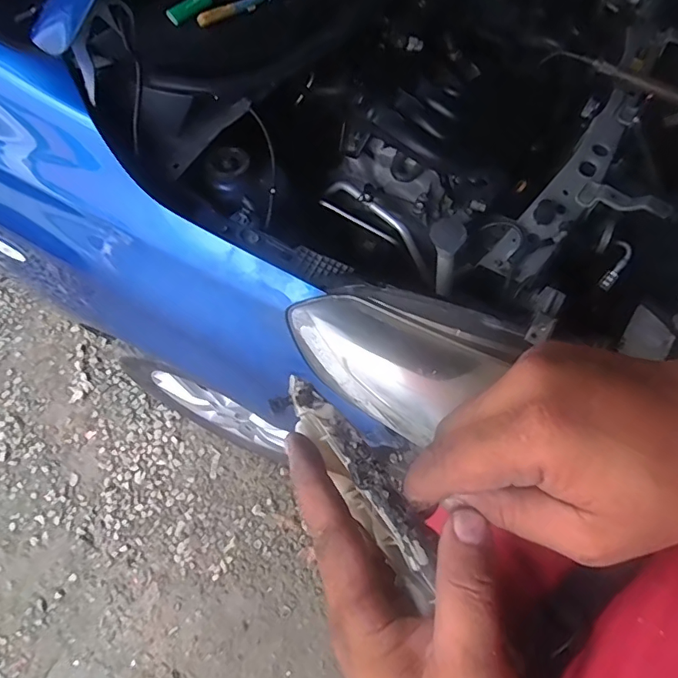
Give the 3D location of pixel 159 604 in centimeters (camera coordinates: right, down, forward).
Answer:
(-46.9, 69.6, 130.6)

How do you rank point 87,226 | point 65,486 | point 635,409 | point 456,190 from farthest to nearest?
point 65,486 > point 456,190 > point 87,226 > point 635,409

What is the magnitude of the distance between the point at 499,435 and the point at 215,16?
0.77 meters

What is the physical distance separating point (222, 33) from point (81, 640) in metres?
1.42

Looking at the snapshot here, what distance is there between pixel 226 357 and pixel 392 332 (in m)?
0.25

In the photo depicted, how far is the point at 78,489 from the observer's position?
55.75 inches

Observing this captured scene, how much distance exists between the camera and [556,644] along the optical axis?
227mm

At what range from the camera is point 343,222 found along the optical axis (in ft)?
2.80

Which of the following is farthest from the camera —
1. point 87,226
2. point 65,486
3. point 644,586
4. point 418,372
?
point 65,486

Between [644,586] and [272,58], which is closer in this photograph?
[644,586]

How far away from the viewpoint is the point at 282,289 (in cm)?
65.0

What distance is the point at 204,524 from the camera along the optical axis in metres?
1.38

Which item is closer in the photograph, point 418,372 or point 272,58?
point 418,372

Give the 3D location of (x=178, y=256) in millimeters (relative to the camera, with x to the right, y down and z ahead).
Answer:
(-218, -113, 682)

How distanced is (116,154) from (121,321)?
257mm

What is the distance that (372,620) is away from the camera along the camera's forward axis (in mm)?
214

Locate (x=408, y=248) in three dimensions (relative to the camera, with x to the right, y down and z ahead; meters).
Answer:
(0.119, -0.153, 0.838)

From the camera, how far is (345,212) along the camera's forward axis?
0.84m

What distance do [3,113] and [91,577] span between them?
1143 mm

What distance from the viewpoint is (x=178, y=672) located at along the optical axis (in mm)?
1235

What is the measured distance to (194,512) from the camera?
1393 millimetres

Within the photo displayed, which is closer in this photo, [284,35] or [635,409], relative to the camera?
[635,409]

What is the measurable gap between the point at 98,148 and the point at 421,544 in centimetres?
66.7
